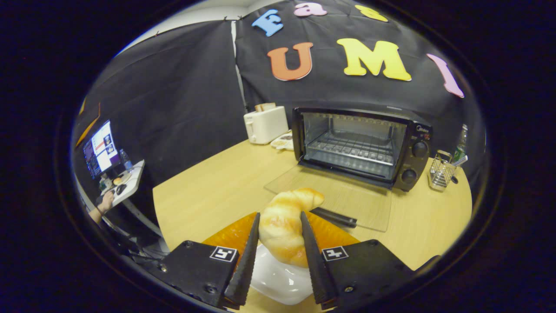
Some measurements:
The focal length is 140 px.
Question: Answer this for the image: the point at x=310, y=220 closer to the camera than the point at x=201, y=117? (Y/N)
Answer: Y

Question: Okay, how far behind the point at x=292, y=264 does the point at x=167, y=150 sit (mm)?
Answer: Around 675mm deeper.

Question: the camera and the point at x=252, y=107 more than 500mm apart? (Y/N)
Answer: Y

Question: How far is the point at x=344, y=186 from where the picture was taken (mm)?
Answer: Approximately 332mm.

